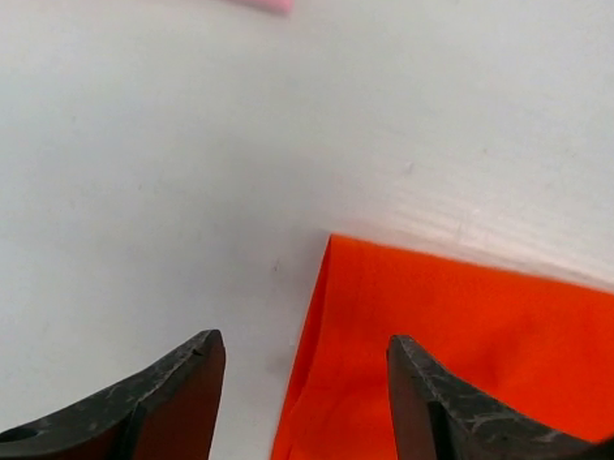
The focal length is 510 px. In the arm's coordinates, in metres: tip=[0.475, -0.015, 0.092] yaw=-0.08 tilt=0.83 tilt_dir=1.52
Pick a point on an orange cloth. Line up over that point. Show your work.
Orange cloth: pixel (589, 361)
Going straight down, the gripper lands at: (315, 318)
Gap right in the image ≈ 0.114 m
Gap up in the image ≈ -0.017 m
Image right, in the arm's axes = (cos(yaw), sin(yaw)) = (cos(-0.08), sin(-0.08)) = (0.997, -0.080)
Image up, in the arm's axes = (-sin(yaw), cos(yaw)) = (0.080, 0.997)
Move = gap right * image right + gap up * image up = 0.114 * (0.997, -0.080) + (-0.017) * (0.080, 0.997) = (0.112, -0.026) m
New position = tip + move = (0.475, -0.015) + (0.112, -0.026) = (0.587, -0.041) m
Length of the move = sqrt(0.112^2 + (-0.026)^2) = 0.115 m
Lined up already (within 0.02 m)? 0.115 >= 0.02, so no
